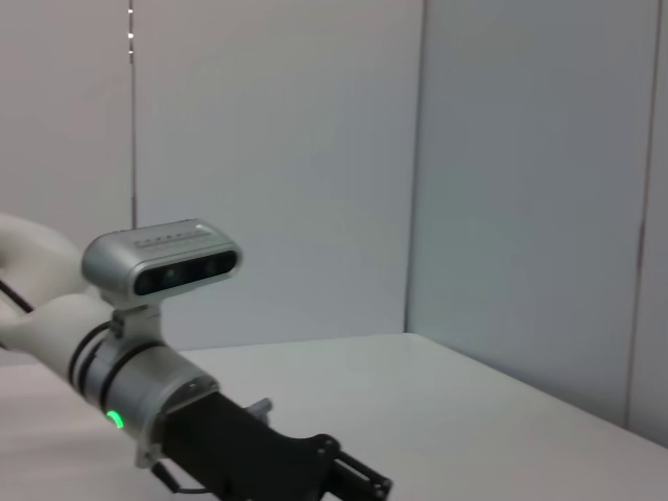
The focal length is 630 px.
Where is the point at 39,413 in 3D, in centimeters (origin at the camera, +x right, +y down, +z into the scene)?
(-29.0, 15.5, 61.3)

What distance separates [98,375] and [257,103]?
0.530 metres

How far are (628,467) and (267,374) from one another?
397mm

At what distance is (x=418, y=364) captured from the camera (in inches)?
32.24

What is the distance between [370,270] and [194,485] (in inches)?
19.99

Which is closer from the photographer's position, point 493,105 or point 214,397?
point 214,397

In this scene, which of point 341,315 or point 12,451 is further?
point 341,315

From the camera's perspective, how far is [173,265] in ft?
1.160

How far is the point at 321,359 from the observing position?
826 millimetres

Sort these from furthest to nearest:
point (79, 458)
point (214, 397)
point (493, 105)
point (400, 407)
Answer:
point (493, 105) > point (400, 407) > point (79, 458) > point (214, 397)

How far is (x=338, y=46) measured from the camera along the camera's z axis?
0.868 metres

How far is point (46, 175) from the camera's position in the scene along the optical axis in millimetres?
746

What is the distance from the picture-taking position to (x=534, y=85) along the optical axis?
740mm

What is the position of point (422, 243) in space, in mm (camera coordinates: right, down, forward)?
(122, -13, 946)

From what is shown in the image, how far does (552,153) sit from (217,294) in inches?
18.06

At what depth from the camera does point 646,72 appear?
24.23 inches

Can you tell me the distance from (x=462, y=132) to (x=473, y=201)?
0.097 m

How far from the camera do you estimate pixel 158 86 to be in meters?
0.779

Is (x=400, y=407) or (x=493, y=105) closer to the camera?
(x=400, y=407)

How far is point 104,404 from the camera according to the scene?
0.376 meters

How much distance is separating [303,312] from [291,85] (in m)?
0.317

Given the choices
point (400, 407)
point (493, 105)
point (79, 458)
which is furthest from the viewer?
point (493, 105)

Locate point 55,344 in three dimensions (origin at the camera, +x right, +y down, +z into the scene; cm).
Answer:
(-18.1, 5.9, 40.5)
